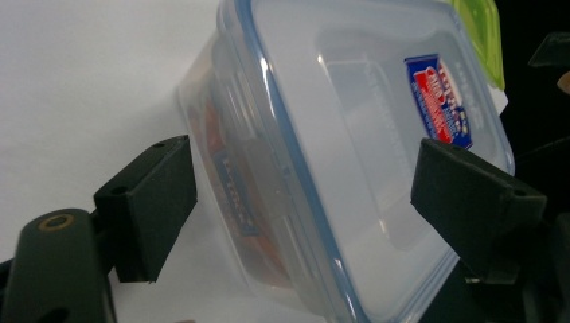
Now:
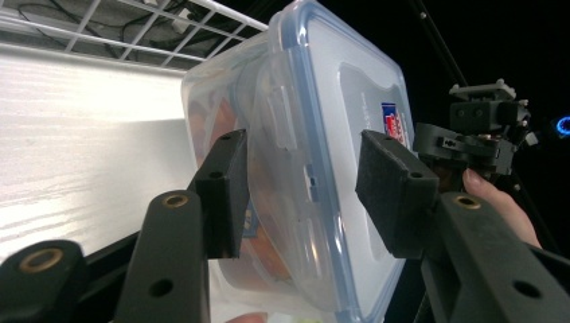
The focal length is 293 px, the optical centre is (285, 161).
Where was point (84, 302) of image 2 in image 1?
on the gripper
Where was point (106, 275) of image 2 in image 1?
on the gripper
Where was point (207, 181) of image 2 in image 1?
on the gripper
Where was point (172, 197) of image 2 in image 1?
on the gripper
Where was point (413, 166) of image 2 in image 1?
on the gripper
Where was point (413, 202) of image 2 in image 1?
on the gripper
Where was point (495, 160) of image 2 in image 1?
out of view
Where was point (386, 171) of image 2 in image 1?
on the gripper
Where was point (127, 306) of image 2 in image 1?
on the gripper
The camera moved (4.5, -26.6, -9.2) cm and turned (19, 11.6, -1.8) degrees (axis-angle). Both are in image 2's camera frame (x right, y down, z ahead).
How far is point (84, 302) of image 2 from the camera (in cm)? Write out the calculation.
Same point in image 1: it moves with the camera, so can't triangulate
Estimated depth ≈ 5.9 cm
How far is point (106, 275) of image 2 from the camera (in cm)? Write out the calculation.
Same point in image 1: it moves with the camera, so can't triangulate
Estimated depth ≈ 6.7 cm
